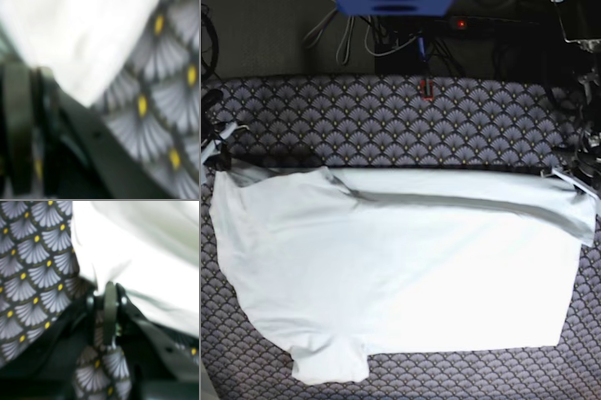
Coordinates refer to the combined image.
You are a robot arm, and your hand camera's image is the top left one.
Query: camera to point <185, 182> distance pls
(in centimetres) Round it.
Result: approximately 15 centimetres
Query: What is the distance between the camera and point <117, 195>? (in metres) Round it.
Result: approximately 0.06 metres
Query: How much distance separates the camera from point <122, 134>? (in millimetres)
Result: approximately 143 millimetres
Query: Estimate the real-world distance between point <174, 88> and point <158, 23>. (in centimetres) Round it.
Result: approximately 3 centimetres
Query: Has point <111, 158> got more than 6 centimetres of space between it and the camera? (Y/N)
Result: Y
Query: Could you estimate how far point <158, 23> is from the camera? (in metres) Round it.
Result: approximately 0.15 metres
